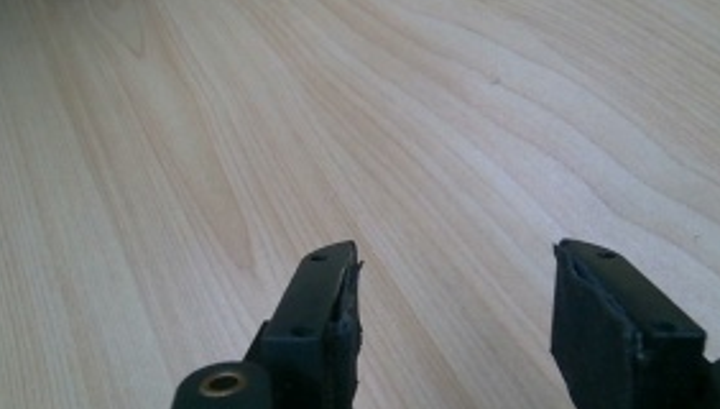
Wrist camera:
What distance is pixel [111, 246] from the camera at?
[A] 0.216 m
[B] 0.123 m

[A] 0.216 m

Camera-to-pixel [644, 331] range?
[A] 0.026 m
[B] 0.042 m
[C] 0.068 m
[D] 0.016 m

[C] 0.068 m

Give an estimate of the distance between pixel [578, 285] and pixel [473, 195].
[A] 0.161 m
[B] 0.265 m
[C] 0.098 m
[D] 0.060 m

[C] 0.098 m

